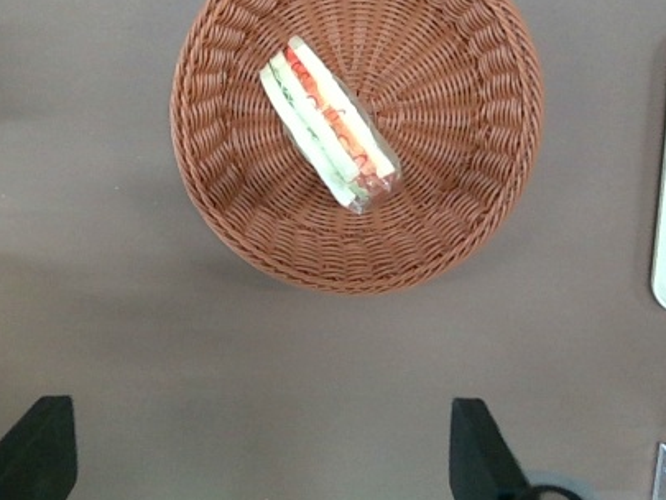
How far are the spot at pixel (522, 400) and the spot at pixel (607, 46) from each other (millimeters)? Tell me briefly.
approx 342 millimeters
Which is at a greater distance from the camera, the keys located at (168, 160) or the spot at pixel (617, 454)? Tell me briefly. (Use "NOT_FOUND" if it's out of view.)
NOT_FOUND
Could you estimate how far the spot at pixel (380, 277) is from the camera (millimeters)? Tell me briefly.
The depth is 545 millimeters.
